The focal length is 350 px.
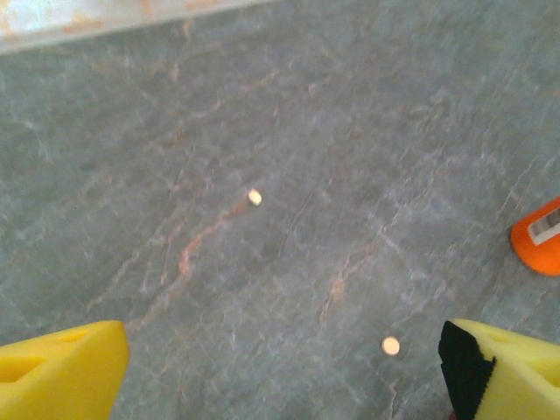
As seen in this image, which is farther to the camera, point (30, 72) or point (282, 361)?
point (30, 72)

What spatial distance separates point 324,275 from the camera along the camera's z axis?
25.9cm

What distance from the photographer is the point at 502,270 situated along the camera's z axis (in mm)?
275

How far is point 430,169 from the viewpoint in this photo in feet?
1.043

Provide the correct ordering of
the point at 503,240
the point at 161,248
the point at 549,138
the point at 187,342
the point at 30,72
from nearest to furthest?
1. the point at 187,342
2. the point at 161,248
3. the point at 503,240
4. the point at 30,72
5. the point at 549,138

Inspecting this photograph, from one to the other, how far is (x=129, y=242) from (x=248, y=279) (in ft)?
0.304

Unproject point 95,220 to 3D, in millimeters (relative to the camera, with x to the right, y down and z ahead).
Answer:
(-137, 8, 261)

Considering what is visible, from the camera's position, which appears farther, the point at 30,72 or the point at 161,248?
the point at 30,72

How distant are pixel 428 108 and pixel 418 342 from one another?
0.779 ft

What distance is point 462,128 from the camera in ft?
1.143

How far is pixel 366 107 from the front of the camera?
348 mm

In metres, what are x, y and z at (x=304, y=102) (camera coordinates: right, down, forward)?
(0.028, -0.107, 0.342)

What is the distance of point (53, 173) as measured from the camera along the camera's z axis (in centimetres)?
27.6

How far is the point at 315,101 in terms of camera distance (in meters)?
0.344

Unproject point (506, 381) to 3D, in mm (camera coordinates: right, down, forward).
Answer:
(46, 34, 68)

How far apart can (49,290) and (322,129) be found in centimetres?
25.7

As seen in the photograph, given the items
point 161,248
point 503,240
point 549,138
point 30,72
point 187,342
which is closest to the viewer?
point 187,342

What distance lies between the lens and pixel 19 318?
223 mm

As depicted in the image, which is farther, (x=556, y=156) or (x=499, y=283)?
(x=556, y=156)

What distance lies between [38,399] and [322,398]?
19.4 centimetres

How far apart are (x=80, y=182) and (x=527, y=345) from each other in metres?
0.296

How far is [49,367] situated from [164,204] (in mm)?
215

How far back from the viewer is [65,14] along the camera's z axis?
0.366m
